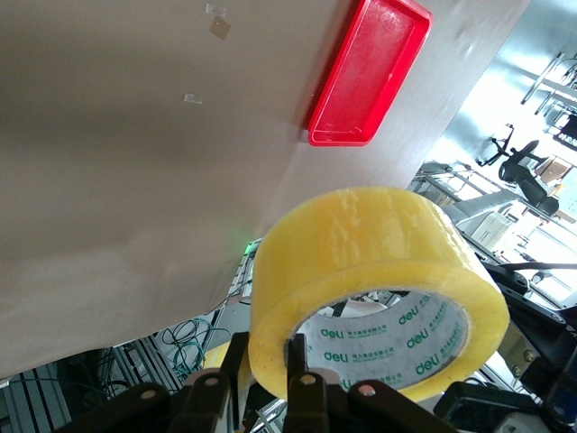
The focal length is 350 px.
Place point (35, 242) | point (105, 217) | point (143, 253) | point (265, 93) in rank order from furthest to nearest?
point (143, 253) → point (265, 93) → point (105, 217) → point (35, 242)

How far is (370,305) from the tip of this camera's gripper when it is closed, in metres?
0.07

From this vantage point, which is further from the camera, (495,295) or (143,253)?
(143,253)

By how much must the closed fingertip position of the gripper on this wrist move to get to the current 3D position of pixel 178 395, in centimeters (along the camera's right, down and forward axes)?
(-2.8, -0.3, -4.7)

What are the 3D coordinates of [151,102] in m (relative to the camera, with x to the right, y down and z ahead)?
(-0.207, -0.175, 0.516)

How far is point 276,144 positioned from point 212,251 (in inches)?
11.98

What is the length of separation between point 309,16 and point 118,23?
12.82 inches

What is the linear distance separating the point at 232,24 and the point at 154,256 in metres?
0.47

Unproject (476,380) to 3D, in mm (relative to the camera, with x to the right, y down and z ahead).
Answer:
(134, 115, 250)

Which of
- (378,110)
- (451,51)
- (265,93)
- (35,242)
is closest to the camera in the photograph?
(35,242)

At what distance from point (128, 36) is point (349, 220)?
45.0cm

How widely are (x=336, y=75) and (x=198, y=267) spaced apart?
1.789 ft

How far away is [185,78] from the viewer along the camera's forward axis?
527 mm

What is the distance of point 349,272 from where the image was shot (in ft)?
0.39

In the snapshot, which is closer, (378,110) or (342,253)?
(342,253)

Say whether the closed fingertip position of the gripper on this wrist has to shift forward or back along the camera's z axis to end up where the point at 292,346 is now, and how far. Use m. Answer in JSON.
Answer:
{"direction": "back", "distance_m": 0.022}

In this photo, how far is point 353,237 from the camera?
4.93 inches

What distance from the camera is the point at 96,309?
0.72m

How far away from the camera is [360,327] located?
200 mm

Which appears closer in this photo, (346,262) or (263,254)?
(346,262)

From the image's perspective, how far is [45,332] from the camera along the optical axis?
66.3 cm

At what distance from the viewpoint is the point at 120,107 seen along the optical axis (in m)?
0.49

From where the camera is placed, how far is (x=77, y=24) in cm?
39.9

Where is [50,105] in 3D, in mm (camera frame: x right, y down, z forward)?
(-300, -144, 432)

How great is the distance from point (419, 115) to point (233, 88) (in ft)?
2.51

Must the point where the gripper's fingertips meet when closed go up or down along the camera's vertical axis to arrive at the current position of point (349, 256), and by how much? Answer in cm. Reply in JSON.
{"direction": "up", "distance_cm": 5.0}

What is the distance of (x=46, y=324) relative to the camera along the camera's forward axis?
0.65 meters
